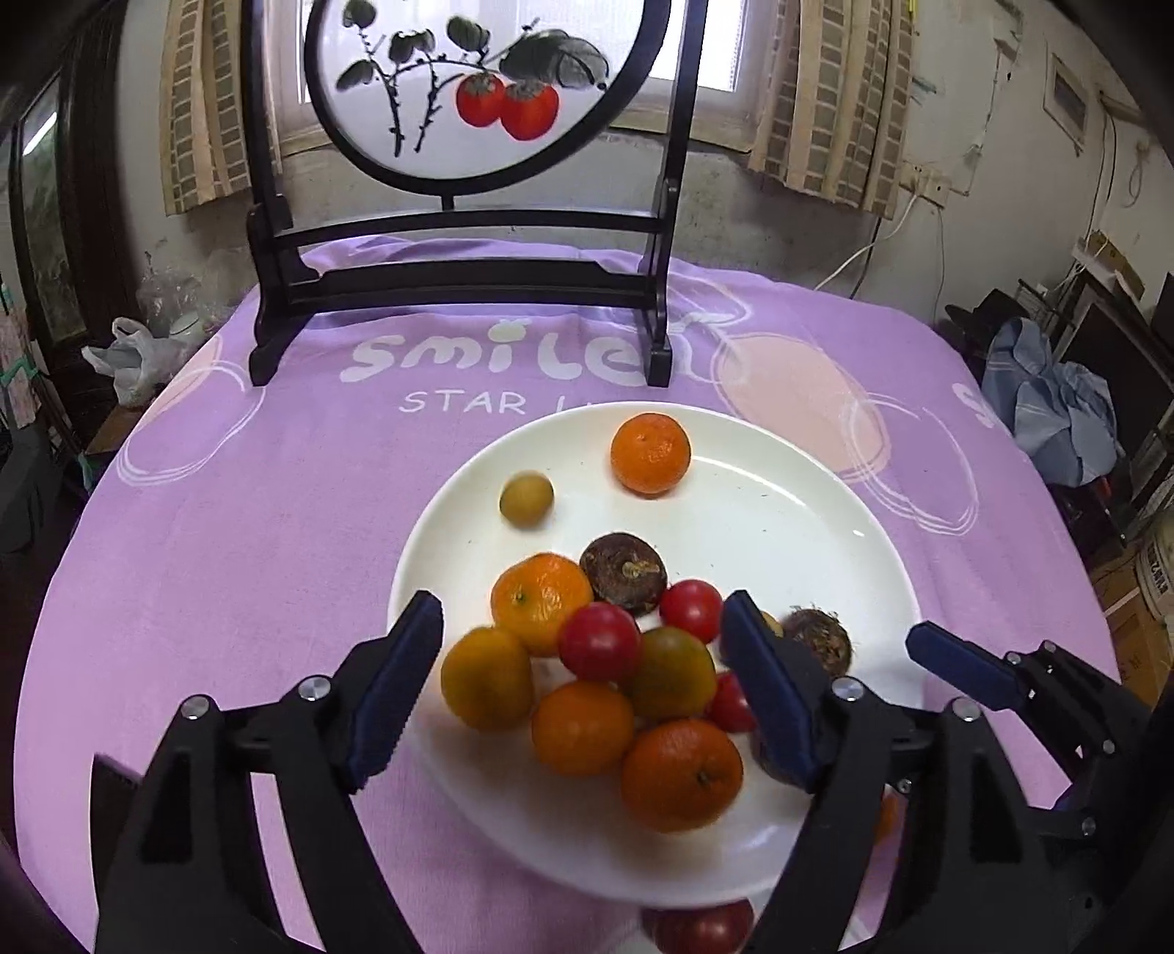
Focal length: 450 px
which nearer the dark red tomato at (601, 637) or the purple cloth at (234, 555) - The dark red tomato
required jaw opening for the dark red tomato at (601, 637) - 29 mm
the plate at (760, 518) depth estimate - 249 mm
